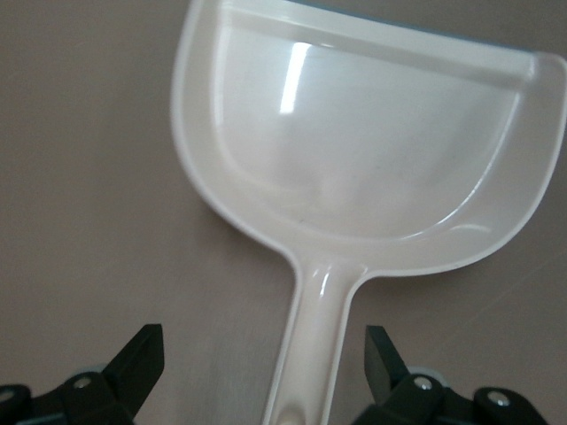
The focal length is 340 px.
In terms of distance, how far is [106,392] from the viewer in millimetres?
99

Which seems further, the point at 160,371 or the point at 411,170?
the point at 411,170

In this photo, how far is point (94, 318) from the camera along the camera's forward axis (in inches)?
9.75

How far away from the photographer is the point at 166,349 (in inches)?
9.65

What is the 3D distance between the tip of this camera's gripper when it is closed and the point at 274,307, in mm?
77

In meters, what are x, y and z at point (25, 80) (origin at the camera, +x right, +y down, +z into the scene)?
(-0.191, -0.100, 0.250)

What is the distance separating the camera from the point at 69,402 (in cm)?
9.6

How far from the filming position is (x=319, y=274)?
0.196 metres

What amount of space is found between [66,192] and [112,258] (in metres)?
0.059

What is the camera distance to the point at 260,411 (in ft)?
0.794

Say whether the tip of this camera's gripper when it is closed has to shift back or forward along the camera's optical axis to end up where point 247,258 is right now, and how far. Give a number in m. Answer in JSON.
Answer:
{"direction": "forward", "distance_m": 0.078}

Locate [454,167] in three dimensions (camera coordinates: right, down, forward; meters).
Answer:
(0.114, -0.033, 0.232)

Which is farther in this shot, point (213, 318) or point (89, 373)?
point (213, 318)

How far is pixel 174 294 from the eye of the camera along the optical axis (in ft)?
0.803

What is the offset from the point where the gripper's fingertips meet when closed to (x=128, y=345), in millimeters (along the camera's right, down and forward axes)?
(-50, -13, -35)

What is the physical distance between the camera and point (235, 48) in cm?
24.0

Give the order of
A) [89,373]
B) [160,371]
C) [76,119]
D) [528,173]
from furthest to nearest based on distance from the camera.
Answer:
[76,119] → [528,173] → [160,371] → [89,373]

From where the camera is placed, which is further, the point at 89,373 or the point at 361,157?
the point at 361,157

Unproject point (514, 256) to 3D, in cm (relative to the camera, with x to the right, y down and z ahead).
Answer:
(15.7, 2.8, 23.4)

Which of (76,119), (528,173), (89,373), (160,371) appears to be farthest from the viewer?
(76,119)

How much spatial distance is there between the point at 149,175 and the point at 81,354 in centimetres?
14.0

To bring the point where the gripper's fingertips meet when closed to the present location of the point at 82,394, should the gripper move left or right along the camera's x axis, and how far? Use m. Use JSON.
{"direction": "left", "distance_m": 0.049}

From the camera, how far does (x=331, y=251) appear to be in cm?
21.0

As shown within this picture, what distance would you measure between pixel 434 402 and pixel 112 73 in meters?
0.275

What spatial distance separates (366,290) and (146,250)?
0.520 feet

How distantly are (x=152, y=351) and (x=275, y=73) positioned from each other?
0.620ft

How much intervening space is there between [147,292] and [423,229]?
0.199 metres
